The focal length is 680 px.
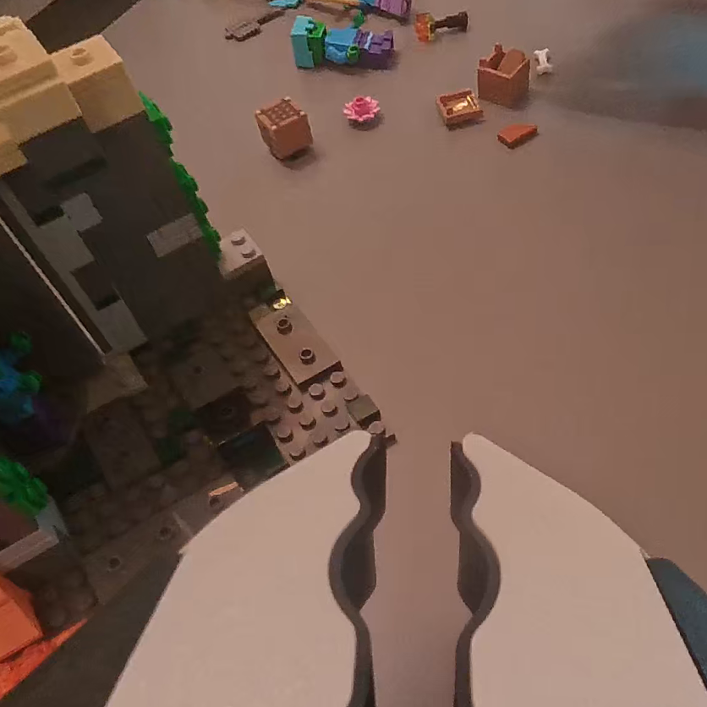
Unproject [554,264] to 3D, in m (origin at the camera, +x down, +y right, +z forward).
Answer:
(-0.028, 0.073, 0.247)

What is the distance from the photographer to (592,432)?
200 millimetres

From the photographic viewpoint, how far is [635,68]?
1.024ft

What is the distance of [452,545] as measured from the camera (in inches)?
7.25

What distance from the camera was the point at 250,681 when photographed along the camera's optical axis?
7.1 cm

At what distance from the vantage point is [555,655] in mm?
71

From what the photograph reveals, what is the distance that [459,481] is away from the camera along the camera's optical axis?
11.4cm

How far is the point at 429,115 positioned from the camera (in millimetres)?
314

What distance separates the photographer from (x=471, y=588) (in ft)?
0.33

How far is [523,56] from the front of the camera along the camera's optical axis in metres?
0.30
